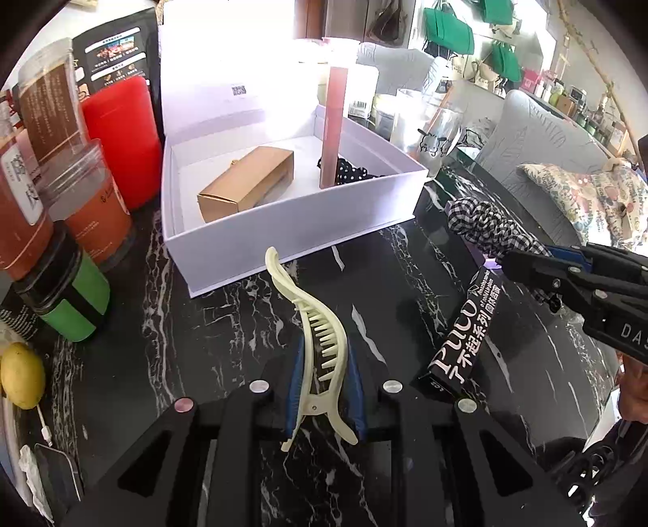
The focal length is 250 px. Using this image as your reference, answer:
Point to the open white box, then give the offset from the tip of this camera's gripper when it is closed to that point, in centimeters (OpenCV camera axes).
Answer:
[284,239], offset (-2.8, -6.0, 4.7)

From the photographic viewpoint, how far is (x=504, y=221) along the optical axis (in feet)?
0.408

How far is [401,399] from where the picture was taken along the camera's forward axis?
70 millimetres

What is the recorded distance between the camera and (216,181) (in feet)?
0.627

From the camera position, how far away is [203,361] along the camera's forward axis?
0.142m

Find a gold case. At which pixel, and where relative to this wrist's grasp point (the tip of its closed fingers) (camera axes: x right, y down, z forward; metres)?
[247, 183], offset (-0.063, -0.111, 0.061)

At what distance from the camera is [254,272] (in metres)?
0.186

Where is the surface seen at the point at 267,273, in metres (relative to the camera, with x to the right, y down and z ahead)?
(-0.043, -0.001, 0.188)

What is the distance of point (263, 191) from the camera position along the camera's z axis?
0.204 metres

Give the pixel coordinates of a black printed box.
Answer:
[466,337]

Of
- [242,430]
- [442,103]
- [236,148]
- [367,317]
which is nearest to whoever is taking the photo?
[242,430]

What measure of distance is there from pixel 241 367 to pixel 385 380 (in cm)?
9.8

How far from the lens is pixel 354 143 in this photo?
27.8 cm

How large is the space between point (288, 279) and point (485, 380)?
15.9cm

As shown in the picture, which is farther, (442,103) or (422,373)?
(442,103)

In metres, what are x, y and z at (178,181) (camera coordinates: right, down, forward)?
(-0.177, -0.114, 0.253)

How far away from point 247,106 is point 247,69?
0.284 ft

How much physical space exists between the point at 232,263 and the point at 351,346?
10.6 centimetres

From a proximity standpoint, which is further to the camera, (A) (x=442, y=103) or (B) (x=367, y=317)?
(A) (x=442, y=103)

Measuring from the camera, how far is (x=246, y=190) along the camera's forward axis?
0.608 ft

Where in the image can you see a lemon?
(22, 375)

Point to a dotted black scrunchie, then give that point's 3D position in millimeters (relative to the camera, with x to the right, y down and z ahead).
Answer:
(348, 172), at (27, -105, 241)

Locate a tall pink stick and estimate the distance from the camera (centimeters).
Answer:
(334,126), 19.5 centimeters
